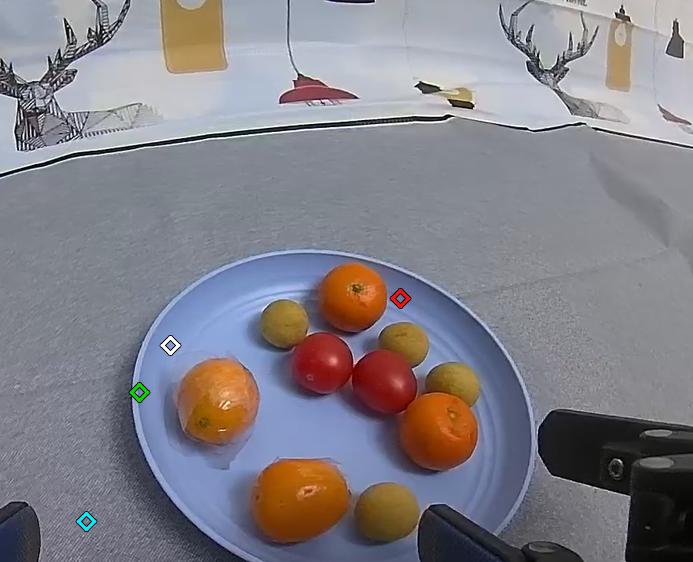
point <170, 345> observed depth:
286 millimetres.
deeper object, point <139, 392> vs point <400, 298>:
Point <400, 298>.
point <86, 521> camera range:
221 millimetres.
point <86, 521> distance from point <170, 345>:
99 millimetres.
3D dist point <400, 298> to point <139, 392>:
166 millimetres.
